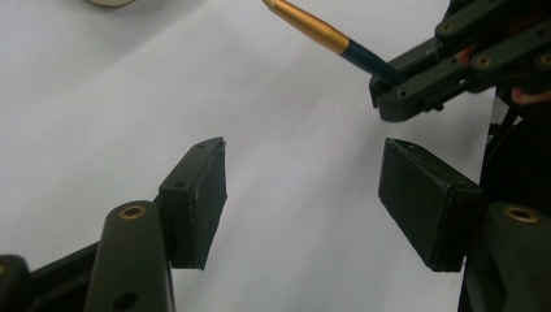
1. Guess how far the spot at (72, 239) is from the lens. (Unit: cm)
Approximately 14.0 centimeters
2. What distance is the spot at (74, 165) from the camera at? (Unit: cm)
Approximately 15.3 centimeters
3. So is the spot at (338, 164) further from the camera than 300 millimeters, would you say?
No
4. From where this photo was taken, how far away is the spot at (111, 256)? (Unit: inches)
Approximately 2.2 inches
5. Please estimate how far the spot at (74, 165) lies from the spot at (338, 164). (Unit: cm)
Approximately 16.7 centimeters
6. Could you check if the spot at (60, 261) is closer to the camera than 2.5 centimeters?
No
